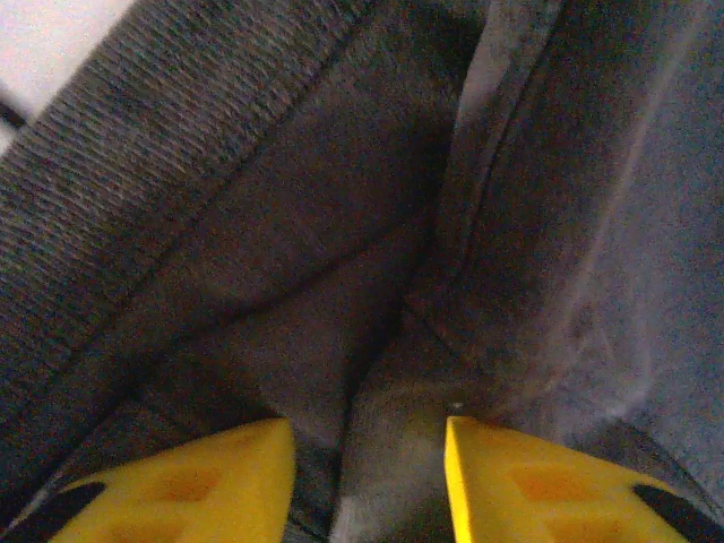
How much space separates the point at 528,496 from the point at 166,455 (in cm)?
5.6

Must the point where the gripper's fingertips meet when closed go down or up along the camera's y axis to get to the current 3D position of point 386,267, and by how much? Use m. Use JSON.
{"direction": "up", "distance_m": 0.035}

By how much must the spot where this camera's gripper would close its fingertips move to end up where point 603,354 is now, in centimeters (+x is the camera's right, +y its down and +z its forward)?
(5.5, -1.6, 0.9)

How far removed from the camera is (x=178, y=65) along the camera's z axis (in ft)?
0.218

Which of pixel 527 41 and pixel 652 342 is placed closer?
pixel 527 41

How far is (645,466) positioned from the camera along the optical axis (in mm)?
113

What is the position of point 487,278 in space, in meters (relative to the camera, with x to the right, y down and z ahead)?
(0.024, 0.001, 0.085)

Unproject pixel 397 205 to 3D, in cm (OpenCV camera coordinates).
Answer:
(0.7, -1.3, 8.5)

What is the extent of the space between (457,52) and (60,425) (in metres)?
0.096

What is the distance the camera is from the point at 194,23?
65 mm

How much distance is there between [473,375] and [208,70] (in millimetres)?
70

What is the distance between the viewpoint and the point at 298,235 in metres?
0.080

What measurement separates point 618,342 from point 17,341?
0.119 meters

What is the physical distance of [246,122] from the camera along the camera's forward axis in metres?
0.071

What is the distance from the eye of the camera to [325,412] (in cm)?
9.0

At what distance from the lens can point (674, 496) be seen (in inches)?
2.43

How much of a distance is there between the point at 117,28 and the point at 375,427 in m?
0.079

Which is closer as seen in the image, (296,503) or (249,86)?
(249,86)

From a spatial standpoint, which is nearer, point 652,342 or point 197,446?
point 197,446

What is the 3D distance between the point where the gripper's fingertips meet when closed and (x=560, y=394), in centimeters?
4.5

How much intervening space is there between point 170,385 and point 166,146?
4.2cm

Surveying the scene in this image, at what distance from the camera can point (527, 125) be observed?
0.249 ft

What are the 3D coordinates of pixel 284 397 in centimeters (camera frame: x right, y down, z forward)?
(-1.5, 2.4, 8.6)

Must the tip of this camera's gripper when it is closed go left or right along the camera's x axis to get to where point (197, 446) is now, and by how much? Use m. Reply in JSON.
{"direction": "left", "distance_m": 0.029}

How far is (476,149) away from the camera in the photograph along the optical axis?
0.260 ft
